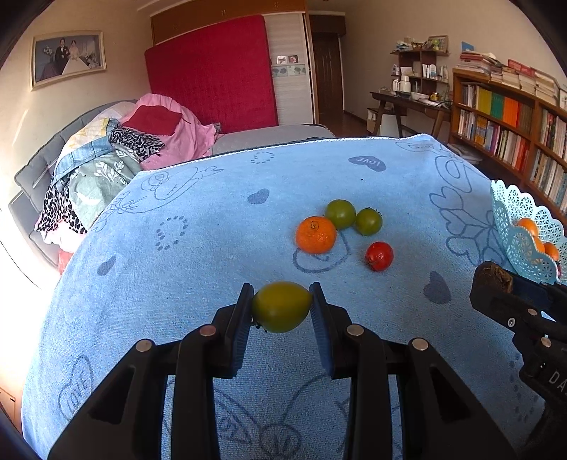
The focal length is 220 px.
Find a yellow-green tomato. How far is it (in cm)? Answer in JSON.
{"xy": [280, 305], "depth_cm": 10.2}
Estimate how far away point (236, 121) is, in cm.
268.7
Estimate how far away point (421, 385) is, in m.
0.045
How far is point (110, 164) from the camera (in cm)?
72.3
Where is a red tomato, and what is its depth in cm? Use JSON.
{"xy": [379, 256], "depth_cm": 18.1}
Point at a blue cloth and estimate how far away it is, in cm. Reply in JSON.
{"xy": [172, 251], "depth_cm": 23.3}
